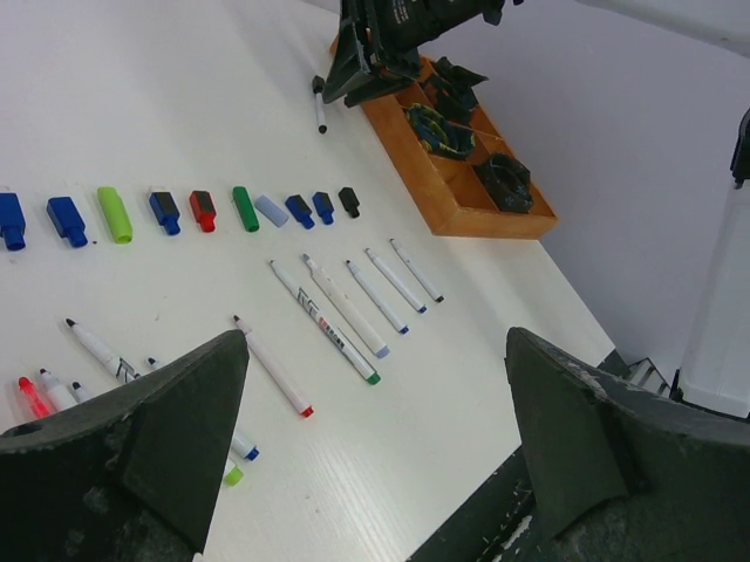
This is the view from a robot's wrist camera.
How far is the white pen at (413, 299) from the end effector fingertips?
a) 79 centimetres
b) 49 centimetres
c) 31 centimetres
c)
